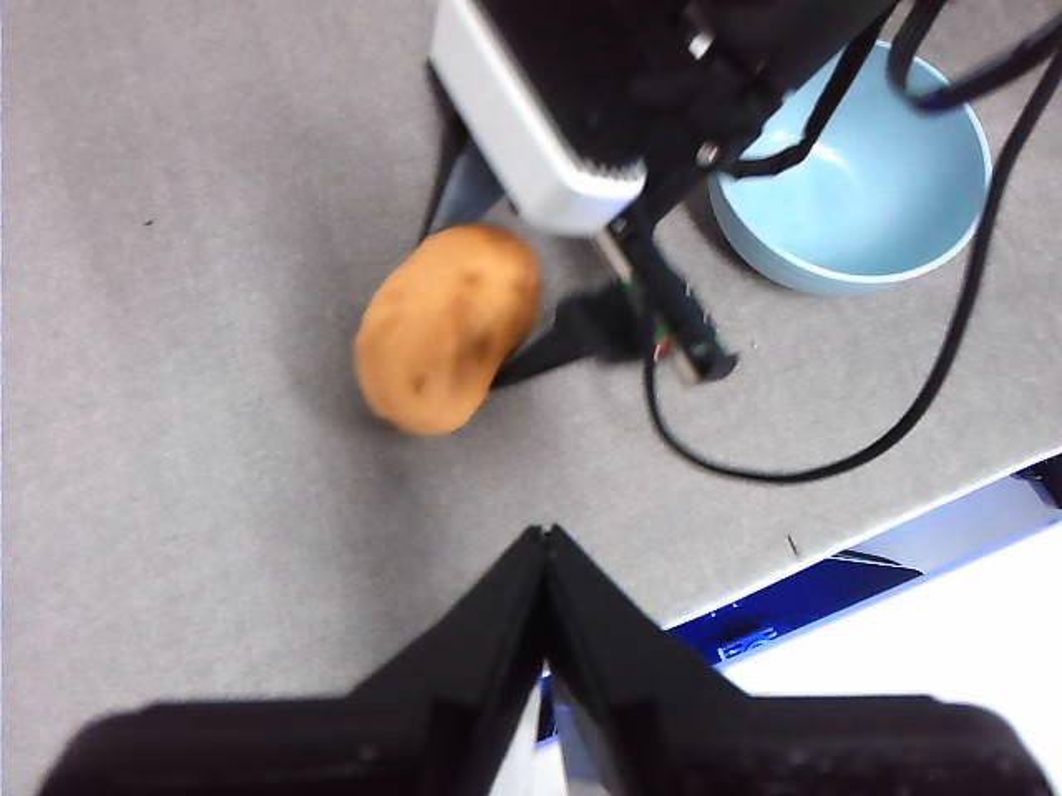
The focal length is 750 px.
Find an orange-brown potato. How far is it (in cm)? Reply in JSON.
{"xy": [455, 307], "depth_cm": 28.3}
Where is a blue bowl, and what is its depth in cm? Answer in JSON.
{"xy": [883, 203], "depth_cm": 36.4}
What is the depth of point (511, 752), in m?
0.092
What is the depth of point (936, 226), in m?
0.331
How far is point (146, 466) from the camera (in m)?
0.323
